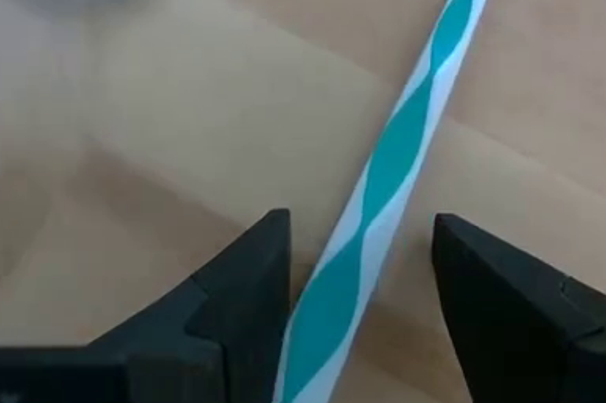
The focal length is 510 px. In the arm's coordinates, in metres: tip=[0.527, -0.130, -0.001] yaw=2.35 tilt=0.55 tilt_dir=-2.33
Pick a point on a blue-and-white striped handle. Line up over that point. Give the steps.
Blue-and-white striped handle: pixel (410, 143)
Going straight down, the gripper lands at: (374, 239)
Offset right in the image ≈ 0.008 m
Offset up in the image ≈ 0.019 m
Image right, in the arm's axes = (cos(yaw), sin(yaw)) = (cos(2.35), sin(2.35)) = (-0.703, 0.711)
Image up, in the arm's axes = (-sin(yaw), cos(yaw)) = (-0.711, -0.703)
Move = offset right * image right + offset up * image up = 0.008 * (-0.703, 0.711) + 0.019 * (-0.711, -0.703) = (-0.019, -0.008) m
New position = tip + move = (0.527, -0.130) + (-0.019, -0.008) = (0.508, -0.138) m
Distance to move = sqrt((-0.019)^2 + (-0.008)^2) = 0.021 m
Already lined up (within 0.02 m)? 0.021 >= 0.02, so no
